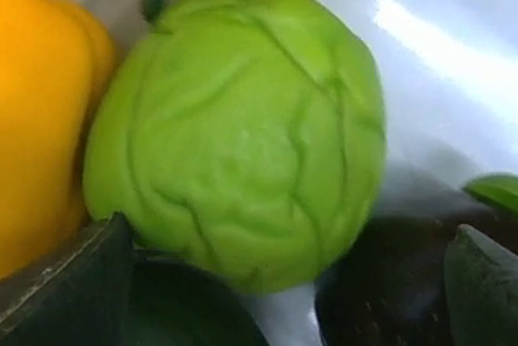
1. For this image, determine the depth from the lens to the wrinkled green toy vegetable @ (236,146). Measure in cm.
13.4
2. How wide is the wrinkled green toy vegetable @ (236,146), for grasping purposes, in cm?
5.8
